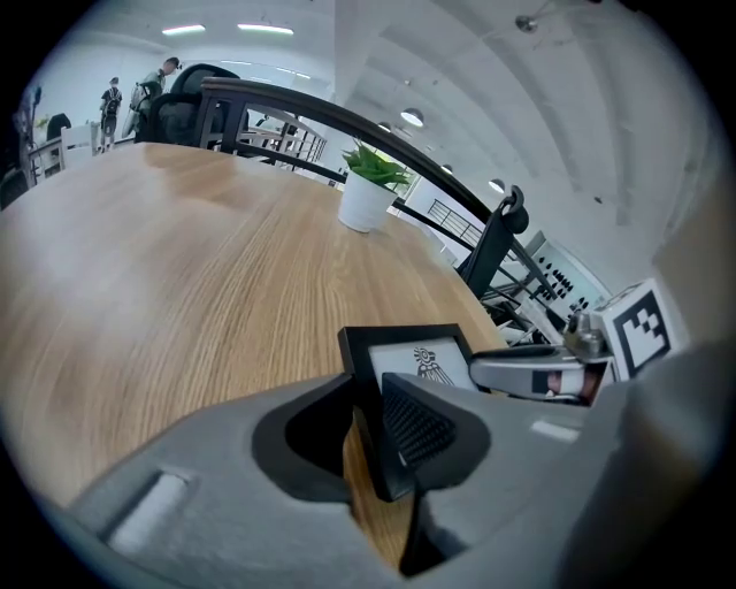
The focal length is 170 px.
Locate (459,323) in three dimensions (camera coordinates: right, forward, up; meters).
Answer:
(0.154, 0.269, -0.056)

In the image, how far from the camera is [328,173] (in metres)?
0.600

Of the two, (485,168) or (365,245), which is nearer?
(365,245)

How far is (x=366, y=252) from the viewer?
0.951 feet

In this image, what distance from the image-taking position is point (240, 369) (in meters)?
0.091

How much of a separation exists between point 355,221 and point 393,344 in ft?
0.853

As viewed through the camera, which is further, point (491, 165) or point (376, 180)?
point (491, 165)

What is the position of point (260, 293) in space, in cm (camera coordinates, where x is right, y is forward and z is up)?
(-9.4, 13.9, -0.3)

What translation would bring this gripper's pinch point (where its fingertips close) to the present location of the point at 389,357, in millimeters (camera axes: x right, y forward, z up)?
(9, 22, 1)

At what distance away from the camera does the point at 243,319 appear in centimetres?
11.5

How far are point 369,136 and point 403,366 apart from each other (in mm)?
719

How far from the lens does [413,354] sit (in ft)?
0.465

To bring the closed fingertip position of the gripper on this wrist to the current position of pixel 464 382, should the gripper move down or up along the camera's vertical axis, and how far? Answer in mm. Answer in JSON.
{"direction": "down", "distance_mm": 33}

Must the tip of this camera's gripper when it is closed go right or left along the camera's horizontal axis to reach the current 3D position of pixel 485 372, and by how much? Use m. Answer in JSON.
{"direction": "right", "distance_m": 0.101}

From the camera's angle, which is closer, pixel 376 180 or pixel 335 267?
pixel 335 267

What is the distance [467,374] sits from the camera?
0.149 m

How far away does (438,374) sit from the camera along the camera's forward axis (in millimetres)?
140

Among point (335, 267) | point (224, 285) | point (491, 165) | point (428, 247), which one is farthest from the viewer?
point (491, 165)

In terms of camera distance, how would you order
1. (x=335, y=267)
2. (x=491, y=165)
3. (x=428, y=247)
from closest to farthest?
(x=335, y=267), (x=428, y=247), (x=491, y=165)

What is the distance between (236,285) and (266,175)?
1.319 feet

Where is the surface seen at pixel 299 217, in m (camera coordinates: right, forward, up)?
(-0.115, 0.271, 0.123)

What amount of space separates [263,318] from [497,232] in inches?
34.42

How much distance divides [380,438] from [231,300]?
15.2cm

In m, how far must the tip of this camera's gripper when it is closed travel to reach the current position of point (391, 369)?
0.022

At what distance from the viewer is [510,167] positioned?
12.777ft

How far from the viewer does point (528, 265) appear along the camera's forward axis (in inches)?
45.01

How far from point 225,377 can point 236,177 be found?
1.350 feet
